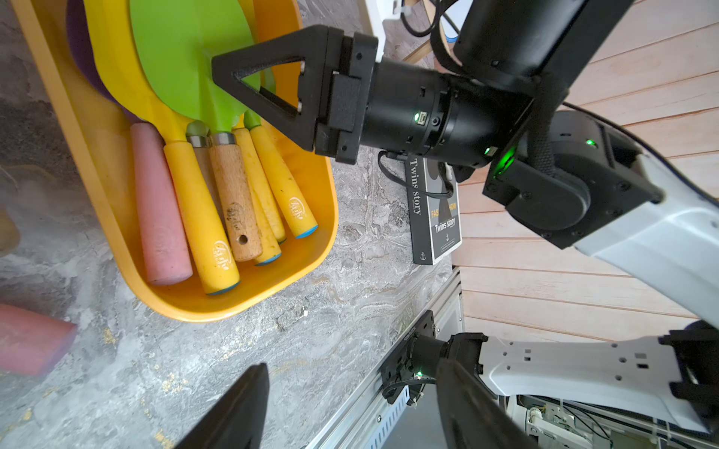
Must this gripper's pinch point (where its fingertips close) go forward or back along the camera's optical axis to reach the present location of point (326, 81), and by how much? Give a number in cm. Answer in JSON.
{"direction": "forward", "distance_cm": 4.2}

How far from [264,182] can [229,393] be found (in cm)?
16.2

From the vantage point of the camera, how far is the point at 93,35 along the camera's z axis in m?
0.130

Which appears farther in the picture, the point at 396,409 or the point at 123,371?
the point at 396,409

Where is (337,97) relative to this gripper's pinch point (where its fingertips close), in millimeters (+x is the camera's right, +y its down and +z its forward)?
(-8, -116, 38)

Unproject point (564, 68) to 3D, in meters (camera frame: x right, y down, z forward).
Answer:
(0.106, -0.075, 0.126)

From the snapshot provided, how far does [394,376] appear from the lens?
1.388 feet

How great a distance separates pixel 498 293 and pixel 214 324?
0.685 m

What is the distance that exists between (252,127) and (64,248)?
5.69 inches

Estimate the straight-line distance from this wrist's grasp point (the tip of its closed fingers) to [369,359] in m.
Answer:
0.326

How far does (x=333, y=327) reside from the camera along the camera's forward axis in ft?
1.082

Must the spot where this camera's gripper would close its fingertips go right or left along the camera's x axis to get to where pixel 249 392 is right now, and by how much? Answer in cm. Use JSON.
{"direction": "left", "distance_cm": 3.2}

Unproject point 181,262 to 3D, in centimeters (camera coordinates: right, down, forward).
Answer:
(-10.8, 1.9, 15.9)

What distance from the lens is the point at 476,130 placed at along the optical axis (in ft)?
0.512

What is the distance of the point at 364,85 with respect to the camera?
0.426ft

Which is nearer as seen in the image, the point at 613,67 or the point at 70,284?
the point at 70,284

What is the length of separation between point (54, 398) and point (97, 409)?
0.079ft

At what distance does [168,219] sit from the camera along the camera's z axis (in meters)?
0.161

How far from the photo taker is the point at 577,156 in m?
0.143

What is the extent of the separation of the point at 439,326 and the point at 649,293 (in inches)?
16.27

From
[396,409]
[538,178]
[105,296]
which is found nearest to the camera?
[538,178]

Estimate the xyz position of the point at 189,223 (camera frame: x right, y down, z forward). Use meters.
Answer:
(-0.107, -0.004, 0.166)

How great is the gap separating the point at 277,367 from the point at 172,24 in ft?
0.910

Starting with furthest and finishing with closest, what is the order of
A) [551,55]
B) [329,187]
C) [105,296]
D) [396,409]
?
[396,409], [329,187], [105,296], [551,55]

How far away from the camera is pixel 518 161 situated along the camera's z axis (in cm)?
14.6

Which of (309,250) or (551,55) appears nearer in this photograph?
(551,55)

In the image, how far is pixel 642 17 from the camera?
1.415 ft
